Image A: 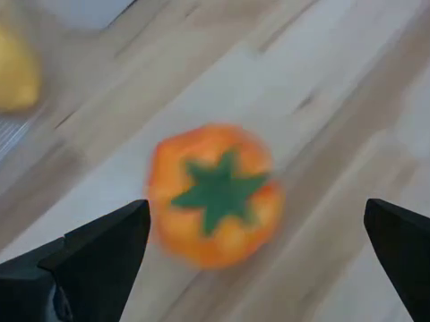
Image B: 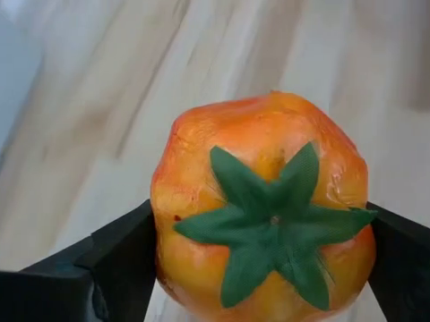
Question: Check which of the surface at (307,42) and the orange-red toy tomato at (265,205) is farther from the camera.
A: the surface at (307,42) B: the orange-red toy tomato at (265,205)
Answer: A

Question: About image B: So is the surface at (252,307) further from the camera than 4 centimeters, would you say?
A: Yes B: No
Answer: A

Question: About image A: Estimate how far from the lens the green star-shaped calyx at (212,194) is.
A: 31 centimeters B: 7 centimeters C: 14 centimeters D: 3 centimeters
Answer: C

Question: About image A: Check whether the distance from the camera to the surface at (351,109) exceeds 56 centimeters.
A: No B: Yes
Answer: A

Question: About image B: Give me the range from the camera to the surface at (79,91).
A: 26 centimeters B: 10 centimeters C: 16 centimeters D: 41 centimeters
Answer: A

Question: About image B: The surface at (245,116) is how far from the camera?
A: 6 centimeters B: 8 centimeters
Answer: B

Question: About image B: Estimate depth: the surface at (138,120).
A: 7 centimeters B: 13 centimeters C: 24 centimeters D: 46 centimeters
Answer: C

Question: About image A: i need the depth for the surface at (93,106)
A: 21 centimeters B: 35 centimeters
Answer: A

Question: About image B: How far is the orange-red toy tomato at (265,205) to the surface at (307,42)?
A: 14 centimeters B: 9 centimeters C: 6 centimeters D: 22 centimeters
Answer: D

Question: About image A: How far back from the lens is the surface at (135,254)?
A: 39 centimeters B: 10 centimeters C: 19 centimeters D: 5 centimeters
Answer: B

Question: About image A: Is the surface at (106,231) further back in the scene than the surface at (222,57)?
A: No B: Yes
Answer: A

